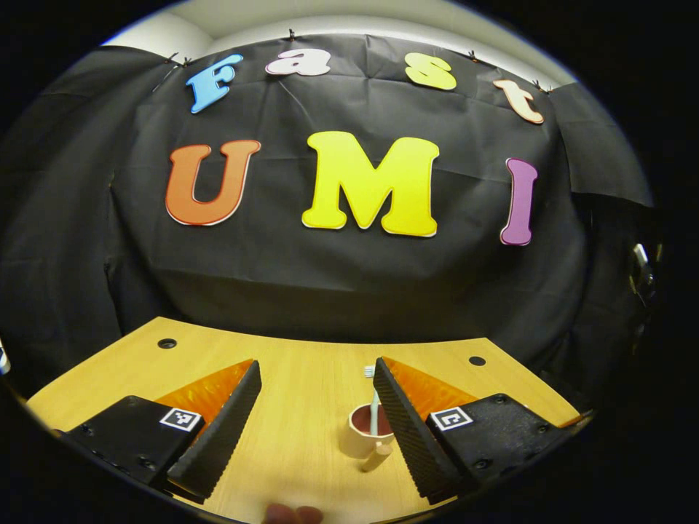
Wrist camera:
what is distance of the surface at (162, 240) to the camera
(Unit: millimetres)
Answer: about 465 millimetres
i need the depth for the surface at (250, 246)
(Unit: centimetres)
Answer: about 51.4 centimetres
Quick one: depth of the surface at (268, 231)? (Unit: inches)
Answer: about 20.4 inches
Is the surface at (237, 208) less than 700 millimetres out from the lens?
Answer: yes
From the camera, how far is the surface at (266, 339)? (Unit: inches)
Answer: about 19.7 inches
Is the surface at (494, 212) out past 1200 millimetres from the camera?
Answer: no
